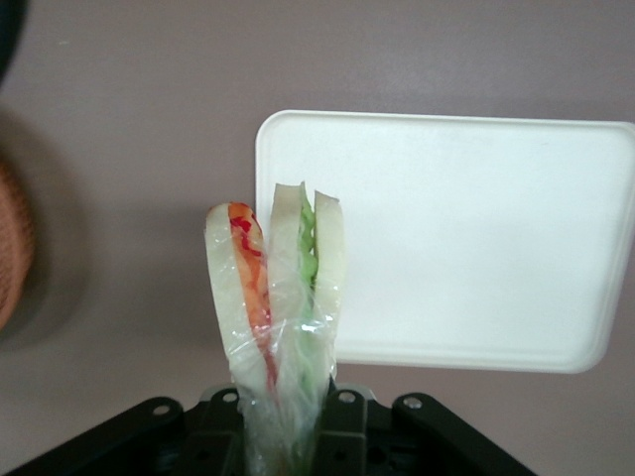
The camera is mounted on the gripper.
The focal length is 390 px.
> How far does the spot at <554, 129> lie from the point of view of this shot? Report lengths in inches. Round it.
I'd estimate 15 in.
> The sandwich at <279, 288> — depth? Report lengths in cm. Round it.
Approximately 13 cm.
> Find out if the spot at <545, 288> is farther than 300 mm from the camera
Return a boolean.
True
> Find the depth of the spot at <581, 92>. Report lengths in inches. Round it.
The camera is 15 in from the spot at <581, 92>.
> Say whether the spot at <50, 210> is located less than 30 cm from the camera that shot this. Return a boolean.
False
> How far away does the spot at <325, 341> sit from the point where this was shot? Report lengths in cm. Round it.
About 12 cm.
